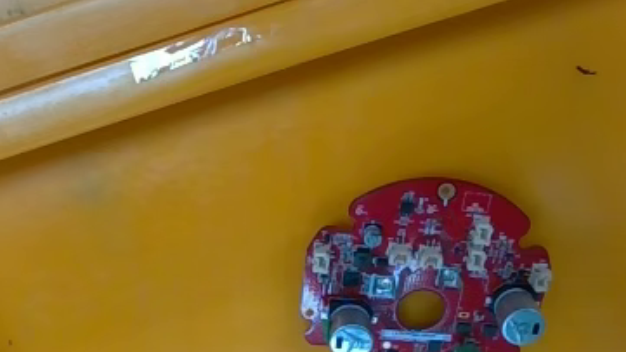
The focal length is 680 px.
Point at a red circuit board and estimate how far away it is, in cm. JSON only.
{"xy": [467, 247], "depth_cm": 24.5}
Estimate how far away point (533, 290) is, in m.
0.253
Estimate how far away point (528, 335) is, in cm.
24.8
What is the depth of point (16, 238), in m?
0.248
